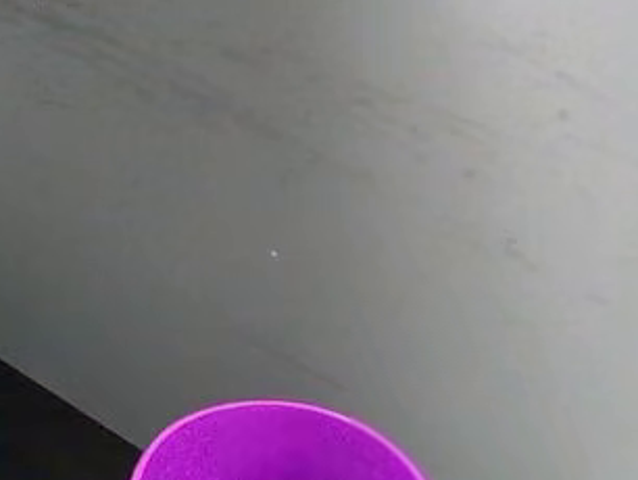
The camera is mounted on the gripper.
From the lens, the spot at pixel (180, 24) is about 75.0 centimeters away.
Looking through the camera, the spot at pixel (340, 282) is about 74.7 centimeters away.
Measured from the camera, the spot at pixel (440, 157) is 69.5 centimeters away.
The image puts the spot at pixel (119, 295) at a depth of 83.3 centimeters.
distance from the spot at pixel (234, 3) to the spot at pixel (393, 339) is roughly 33.0 centimeters
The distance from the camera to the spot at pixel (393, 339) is 74.1 centimeters.
